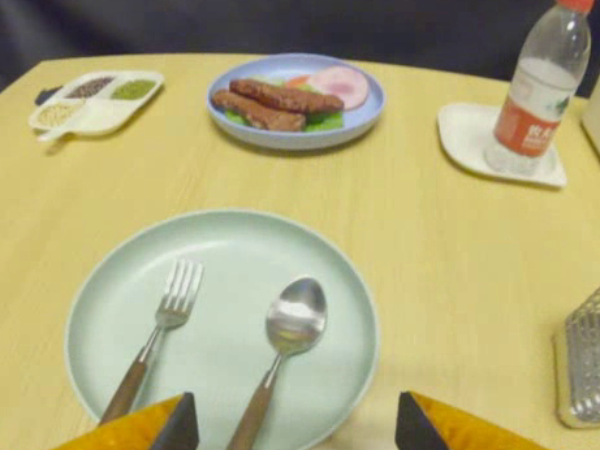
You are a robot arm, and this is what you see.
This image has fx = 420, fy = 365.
How far does the fork seen at column 167, row 317 lie from the point of view of this shot, in inches? Leave out the unit. 10.8
Along the viewing direction, how far away is the pale green plate seen at column 238, row 262, in inches? Leave out the unit. 12.5
Of the two, the white divided condiment tray seen at column 96, row 102 and the spoon seen at column 267, row 385, which is closest to the camera? spoon
How much distance separates the camera from the small white coaster seen at column 466, row 133, in inches? Leave out the unit. 18.0
In this picture, how far from the camera is pixel column 443, row 422, in inches? Leave out the unit. 4.6
How much further away from here is pixel column 544, row 86 than pixel column 462, row 396, in inches? Leave out the unit. 2.6
